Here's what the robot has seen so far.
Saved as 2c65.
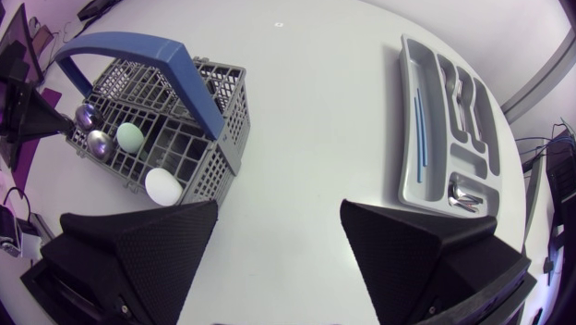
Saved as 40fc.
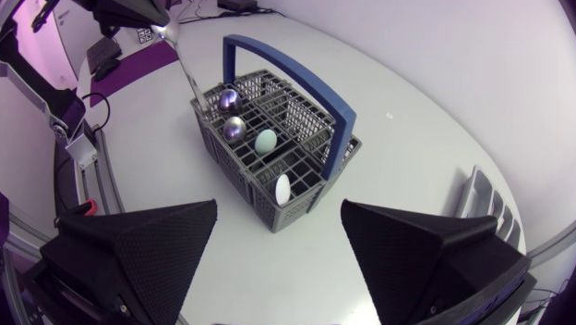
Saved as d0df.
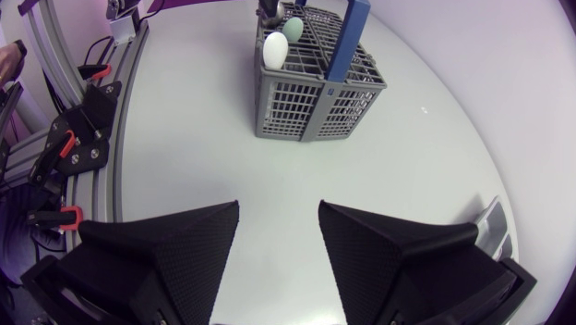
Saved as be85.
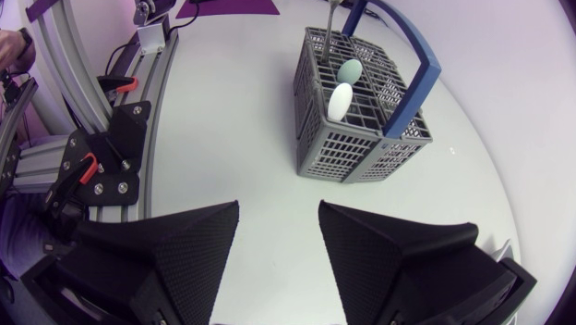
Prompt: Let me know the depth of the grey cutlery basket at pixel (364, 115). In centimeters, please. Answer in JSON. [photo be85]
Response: {"value_cm": 21.5}

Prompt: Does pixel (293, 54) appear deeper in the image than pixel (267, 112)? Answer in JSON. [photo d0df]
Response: {"value": false}

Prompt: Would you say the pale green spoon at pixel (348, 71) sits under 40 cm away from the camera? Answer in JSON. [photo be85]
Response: {"value": true}

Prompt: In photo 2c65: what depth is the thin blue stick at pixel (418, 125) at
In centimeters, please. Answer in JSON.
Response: {"value_cm": 32.7}

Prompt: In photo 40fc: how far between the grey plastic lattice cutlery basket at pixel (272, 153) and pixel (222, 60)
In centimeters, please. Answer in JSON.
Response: {"value_cm": 46.8}

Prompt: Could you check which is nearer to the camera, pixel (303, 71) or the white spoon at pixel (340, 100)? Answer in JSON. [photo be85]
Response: {"value": "white spoon at pixel (340, 100)"}

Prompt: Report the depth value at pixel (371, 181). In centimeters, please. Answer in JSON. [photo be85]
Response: {"value_cm": 31.1}

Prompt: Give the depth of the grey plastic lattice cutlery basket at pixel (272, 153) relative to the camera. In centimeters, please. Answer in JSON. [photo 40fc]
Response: {"value_cm": 25.4}

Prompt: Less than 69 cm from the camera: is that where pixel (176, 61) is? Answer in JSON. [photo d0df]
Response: {"value": true}

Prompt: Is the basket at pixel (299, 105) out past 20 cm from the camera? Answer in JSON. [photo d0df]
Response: {"value": true}

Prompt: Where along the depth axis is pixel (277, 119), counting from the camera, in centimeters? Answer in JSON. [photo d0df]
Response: {"value_cm": 26.3}

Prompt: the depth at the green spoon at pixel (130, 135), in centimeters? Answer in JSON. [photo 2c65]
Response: {"value_cm": 15.2}

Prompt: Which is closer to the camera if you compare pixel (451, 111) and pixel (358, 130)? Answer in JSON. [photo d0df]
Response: {"value": "pixel (358, 130)"}

